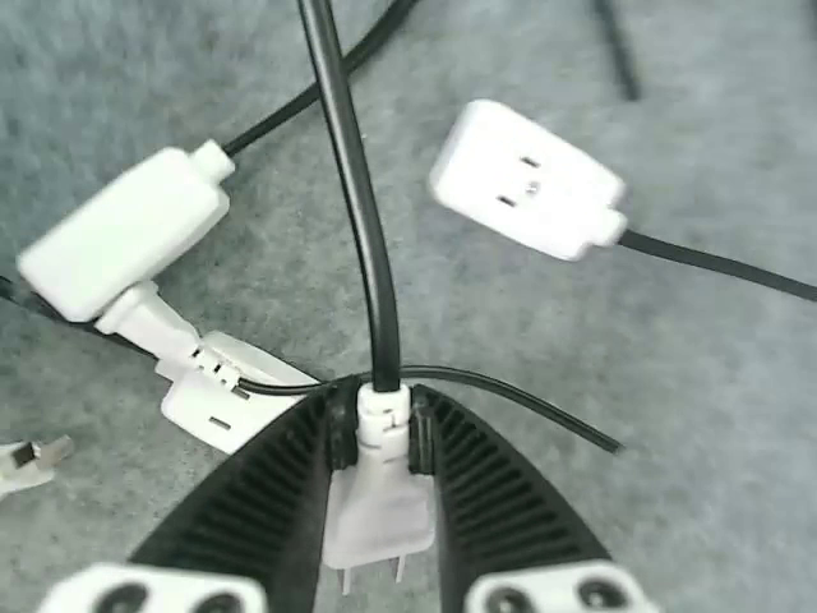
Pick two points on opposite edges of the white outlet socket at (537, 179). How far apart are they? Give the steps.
Physical size ≈ 3.0 cm
Edges: (509, 237), (558, 138)
Size in the image = √((558 − 509)² + (237 − 138)²) = 110 px
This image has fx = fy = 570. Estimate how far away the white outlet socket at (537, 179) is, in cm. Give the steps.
Depth = focal length × physical size ÷ size in the image = 570 × 3.0 ÷ 110 = 15.5 cm
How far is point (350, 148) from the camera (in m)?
0.109
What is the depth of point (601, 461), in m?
0.228
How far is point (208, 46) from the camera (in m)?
0.154
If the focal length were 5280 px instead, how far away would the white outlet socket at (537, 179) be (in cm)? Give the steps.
Depth = focal length × physical size ÷ size in the image = 5280 × 3.0 ÷ 110 = 144.0 cm
